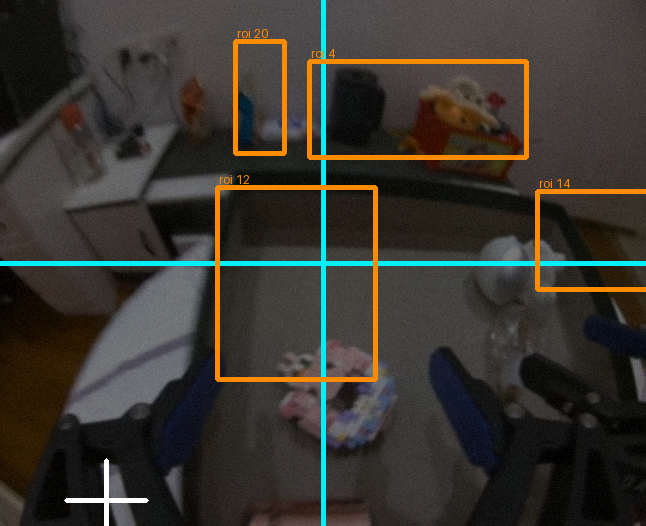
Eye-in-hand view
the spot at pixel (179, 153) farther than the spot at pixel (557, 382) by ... 70.3 cm
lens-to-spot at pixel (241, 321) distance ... 17.4 cm
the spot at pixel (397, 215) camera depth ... 21.0 cm
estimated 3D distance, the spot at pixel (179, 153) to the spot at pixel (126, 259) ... 41.2 cm
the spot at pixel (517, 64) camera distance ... 69.0 cm
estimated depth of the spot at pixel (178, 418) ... 6.8 cm
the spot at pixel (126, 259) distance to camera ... 85.1 cm
